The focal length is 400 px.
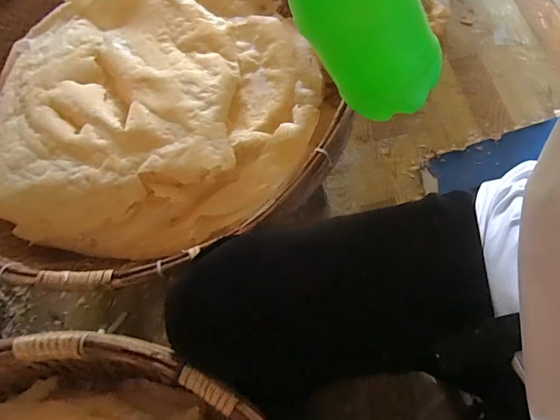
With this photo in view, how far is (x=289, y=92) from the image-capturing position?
2.195 feet

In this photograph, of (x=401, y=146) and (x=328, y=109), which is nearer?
(x=328, y=109)

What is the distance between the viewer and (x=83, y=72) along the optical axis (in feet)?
2.23

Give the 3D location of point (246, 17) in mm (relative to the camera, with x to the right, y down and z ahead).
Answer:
(-58, -352, 731)

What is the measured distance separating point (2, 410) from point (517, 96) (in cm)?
118.9

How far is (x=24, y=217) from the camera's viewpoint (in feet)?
2.01

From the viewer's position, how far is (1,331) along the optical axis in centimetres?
95.3

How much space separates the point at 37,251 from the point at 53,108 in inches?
8.55

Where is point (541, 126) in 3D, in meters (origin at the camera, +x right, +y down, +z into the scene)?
(0.677, -0.216, 0.956)

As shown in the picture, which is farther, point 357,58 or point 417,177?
point 417,177

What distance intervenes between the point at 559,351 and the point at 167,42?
0.69 metres

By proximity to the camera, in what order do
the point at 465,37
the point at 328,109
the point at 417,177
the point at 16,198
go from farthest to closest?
1. the point at 465,37
2. the point at 417,177
3. the point at 328,109
4. the point at 16,198

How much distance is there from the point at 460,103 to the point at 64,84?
0.88 meters

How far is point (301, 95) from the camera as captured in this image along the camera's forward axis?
26.41 inches

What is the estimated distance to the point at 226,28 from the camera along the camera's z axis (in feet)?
2.26

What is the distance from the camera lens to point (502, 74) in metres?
1.04

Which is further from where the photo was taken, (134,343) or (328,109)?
(328,109)

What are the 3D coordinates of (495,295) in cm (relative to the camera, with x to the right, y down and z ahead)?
(21.2, 8.4, 37.3)

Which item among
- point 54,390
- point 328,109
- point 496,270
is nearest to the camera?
point 496,270

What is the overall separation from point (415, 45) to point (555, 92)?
33.05 inches

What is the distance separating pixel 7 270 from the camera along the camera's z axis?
53.7 centimetres

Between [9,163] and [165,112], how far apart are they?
0.724ft

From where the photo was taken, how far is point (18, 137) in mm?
626
